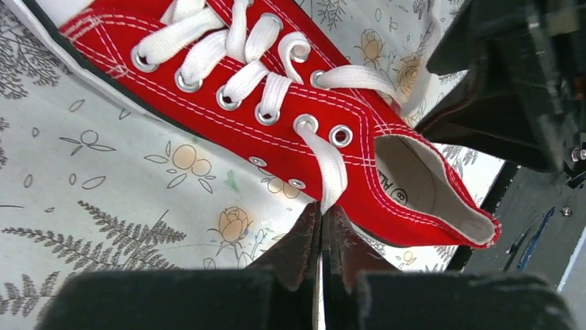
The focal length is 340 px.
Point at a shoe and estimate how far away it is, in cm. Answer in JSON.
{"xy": [158, 36], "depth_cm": 12.2}
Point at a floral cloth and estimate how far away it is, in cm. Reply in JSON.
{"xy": [125, 197], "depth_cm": 16.3}
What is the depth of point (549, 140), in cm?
13.9
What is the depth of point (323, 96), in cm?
13.6
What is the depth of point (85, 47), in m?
0.121
